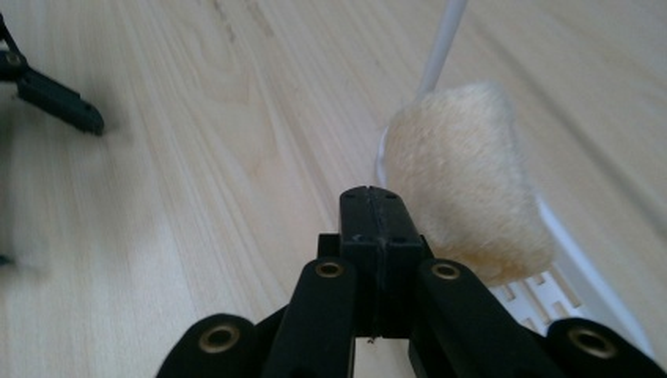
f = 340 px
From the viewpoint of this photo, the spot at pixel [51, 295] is seventeen centimetres away.
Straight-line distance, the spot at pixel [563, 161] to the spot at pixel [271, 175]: seventeen centimetres.
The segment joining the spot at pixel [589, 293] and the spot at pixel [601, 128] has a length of eleven centimetres.
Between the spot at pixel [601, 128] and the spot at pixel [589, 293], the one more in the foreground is the spot at pixel [589, 293].
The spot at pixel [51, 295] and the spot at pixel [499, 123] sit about twenty-two centimetres from each other.
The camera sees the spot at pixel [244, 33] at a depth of twenty-five centimetres.
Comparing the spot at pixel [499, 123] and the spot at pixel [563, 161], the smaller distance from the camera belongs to the spot at pixel [499, 123].
